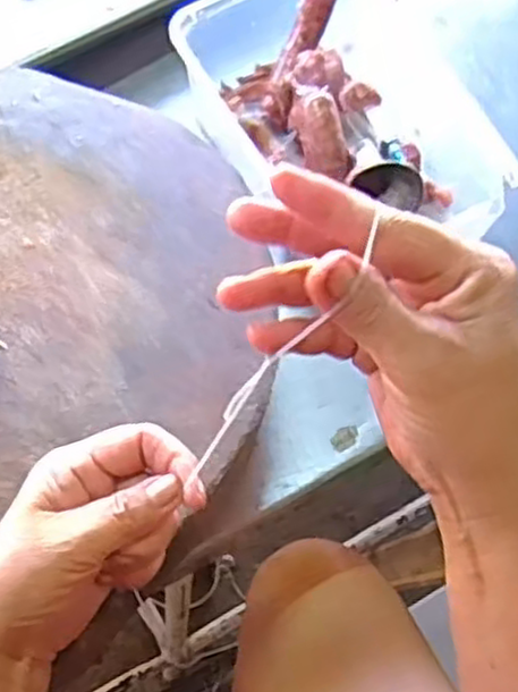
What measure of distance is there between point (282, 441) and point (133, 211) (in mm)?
180

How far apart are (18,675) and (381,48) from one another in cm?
57.9

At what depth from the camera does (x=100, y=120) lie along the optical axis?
0.56 m

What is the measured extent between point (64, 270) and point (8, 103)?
0.14 meters

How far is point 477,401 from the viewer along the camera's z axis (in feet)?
1.01

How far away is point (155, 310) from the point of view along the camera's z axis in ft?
1.60

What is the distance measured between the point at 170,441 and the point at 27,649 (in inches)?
4.39

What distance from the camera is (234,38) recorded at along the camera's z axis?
70.2 centimetres

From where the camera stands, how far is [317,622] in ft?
1.97

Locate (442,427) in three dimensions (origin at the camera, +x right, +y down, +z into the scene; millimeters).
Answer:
(66, 31, 310)

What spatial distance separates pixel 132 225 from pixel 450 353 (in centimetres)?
27.1

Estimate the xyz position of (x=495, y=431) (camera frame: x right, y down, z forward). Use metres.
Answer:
(0.085, 0.033, 0.311)

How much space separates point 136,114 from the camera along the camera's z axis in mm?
566

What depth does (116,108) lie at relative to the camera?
565mm

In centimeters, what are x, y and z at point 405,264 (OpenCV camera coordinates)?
(5.2, -2.8, 32.0)

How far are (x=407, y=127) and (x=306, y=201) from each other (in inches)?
15.22

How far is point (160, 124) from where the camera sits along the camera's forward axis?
1.851 feet

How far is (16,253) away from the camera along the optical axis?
493mm
